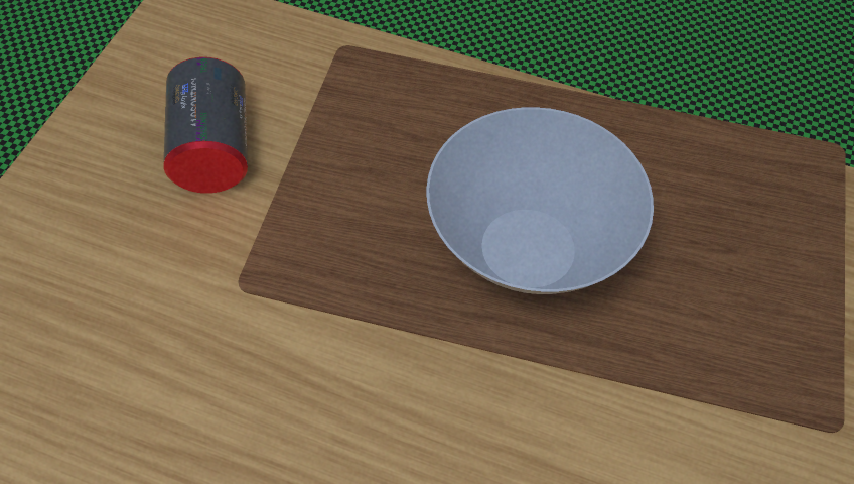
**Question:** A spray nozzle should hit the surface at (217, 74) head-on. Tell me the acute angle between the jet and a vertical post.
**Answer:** 26°.

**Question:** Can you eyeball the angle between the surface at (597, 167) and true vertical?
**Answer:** 30°.

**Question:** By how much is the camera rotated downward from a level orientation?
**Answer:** 57°.

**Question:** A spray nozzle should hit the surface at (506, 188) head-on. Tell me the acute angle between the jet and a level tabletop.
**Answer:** 34°.

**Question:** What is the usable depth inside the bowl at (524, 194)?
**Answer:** 8.3 centimetres.

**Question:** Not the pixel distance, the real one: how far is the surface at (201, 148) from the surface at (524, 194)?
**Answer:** 29.2 centimetres.

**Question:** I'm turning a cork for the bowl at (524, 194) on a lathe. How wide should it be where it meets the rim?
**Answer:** 18.3 centimetres.

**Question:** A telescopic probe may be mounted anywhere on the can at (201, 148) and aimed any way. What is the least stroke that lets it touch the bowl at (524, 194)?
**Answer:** 17.7 centimetres.

